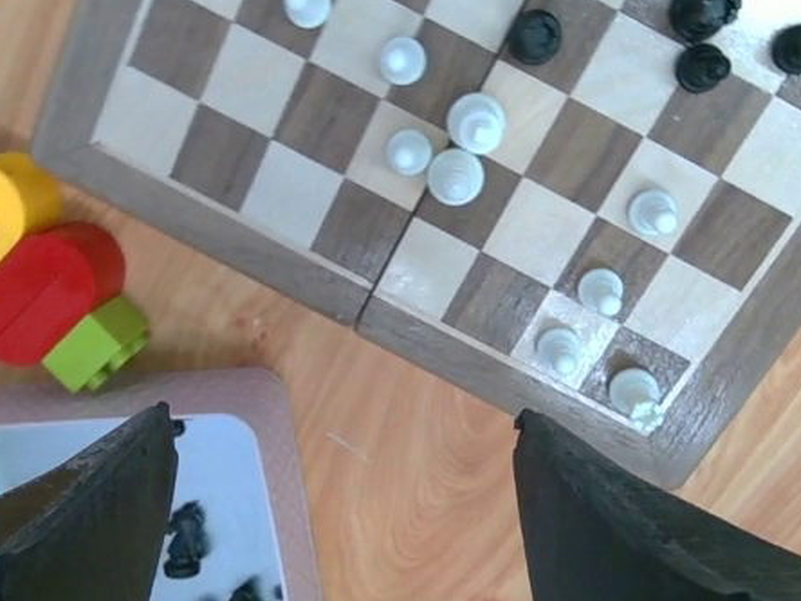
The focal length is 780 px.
[INFO] the board located at x=244, y=118 L/R: left
